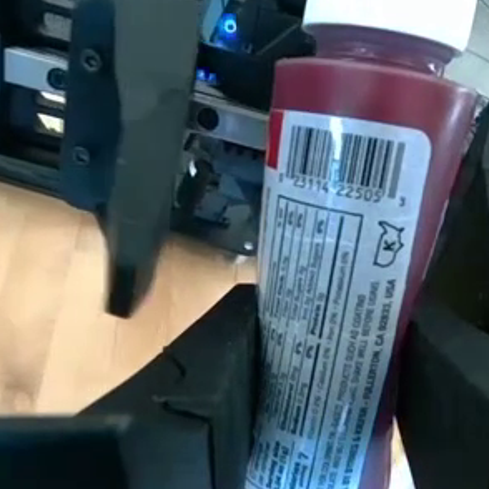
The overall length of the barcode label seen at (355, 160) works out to 1.7 cm.
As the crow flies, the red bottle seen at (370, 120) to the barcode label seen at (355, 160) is 0.6 cm.
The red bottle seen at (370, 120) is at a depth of 7.8 cm.
